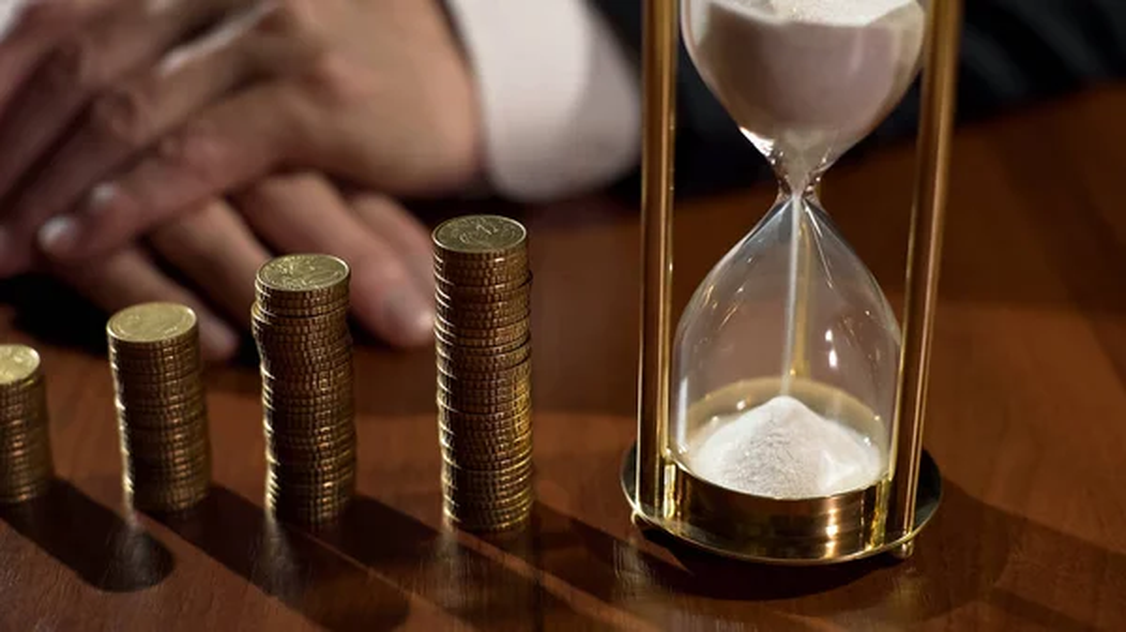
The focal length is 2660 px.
From the lens, the stack of gold coin at pixel (483, 370) is about sixty-one centimetres away.
In this photo, of the gold coin at pixel (479, 235) and pixel (348, 21), the more distant one is pixel (348, 21).
The depth of pixel (610, 340) is seventy-two centimetres.
